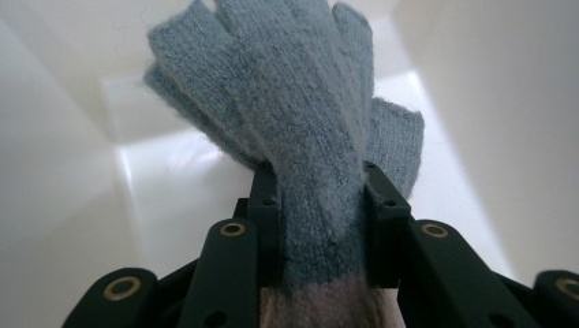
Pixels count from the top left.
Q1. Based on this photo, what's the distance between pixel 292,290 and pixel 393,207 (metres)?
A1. I'd say 0.035 m.

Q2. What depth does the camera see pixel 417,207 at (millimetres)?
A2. Estimated at 187 mm.

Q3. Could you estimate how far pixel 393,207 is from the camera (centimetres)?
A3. 7.6 cm from the camera.

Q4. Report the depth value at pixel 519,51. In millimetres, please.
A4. It's 227 mm away.

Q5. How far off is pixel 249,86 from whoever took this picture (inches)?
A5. Approximately 3.7 in.

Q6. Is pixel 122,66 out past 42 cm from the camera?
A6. no

